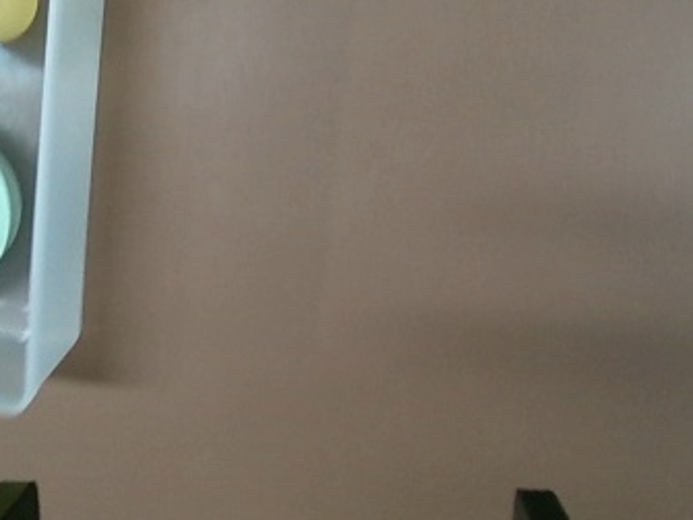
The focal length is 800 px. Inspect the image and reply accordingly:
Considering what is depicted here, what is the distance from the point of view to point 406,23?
504mm

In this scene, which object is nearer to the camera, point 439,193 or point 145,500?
point 439,193

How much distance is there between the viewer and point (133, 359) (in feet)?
1.800

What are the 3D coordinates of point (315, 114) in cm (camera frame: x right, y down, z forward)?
(-2.0, -9.4, 51.6)

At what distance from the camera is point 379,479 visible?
1.831 feet

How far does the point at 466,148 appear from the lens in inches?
20.36

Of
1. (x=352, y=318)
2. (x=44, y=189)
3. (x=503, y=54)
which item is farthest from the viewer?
(x=352, y=318)

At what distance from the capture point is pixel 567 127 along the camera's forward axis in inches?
20.20

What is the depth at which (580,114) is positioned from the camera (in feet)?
1.678

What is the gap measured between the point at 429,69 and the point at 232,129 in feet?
0.434

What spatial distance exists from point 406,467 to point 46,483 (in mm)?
254

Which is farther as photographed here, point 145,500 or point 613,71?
point 145,500

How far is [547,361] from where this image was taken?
0.540 meters

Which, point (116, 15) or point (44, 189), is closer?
point (44, 189)

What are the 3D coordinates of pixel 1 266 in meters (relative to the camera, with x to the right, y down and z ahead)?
(-0.235, 0.004, 0.539)

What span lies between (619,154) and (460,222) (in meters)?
0.110

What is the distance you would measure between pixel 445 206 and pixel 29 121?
0.280m

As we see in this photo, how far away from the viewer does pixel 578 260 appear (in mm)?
528

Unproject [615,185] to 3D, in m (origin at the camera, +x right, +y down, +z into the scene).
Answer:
(0.173, -0.048, 0.519)

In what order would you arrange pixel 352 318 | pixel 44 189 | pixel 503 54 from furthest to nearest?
pixel 352 318 → pixel 503 54 → pixel 44 189

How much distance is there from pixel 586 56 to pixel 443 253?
0.505ft

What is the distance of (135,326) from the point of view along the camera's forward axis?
0.544 m

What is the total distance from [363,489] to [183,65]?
31.1 cm
